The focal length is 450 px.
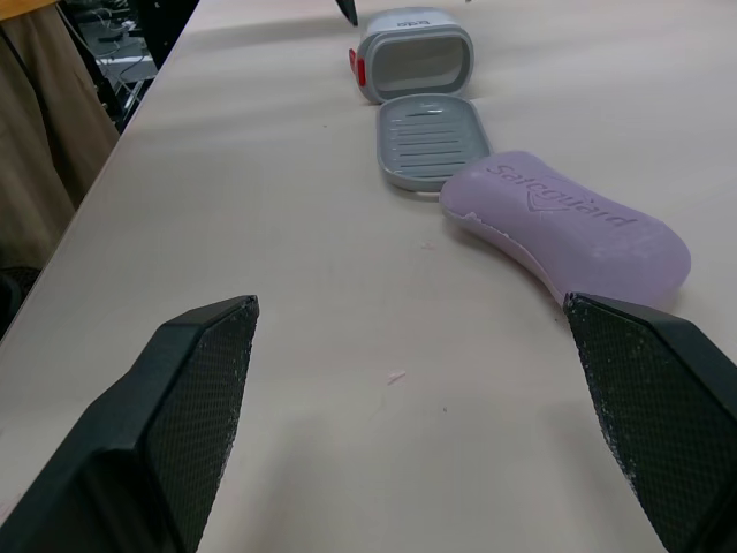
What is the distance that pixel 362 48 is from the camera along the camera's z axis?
264 mm

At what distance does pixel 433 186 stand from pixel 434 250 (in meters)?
0.038

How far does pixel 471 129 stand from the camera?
0.797 ft

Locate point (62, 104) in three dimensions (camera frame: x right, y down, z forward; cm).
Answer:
(-46.3, -26.0, 65.9)

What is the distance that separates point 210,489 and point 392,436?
5.4 centimetres

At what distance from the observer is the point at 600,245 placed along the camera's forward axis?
14.0 cm

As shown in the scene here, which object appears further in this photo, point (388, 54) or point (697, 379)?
point (388, 54)

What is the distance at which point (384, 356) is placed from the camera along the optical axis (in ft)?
0.458

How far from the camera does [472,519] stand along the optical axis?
0.101m

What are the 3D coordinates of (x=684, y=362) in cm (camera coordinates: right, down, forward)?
(4.5, 1.2, 6.4)

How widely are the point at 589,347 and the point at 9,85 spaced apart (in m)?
0.757

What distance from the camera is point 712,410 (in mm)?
60

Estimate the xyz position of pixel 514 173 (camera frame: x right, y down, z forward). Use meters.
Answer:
(0.054, -0.040, 0.169)

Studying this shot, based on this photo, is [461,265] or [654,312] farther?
[461,265]

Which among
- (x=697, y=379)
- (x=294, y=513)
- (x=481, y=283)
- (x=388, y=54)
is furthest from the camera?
(x=388, y=54)

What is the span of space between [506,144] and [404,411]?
16.0 centimetres

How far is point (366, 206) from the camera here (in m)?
0.205

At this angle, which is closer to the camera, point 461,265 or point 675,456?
point 675,456

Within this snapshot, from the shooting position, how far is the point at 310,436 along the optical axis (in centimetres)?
11.8

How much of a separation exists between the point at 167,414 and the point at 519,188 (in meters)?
0.139

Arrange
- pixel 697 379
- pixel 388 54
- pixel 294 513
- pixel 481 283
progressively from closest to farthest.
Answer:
pixel 697 379
pixel 294 513
pixel 481 283
pixel 388 54

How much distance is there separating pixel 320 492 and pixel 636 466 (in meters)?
0.068

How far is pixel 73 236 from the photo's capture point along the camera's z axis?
207 millimetres
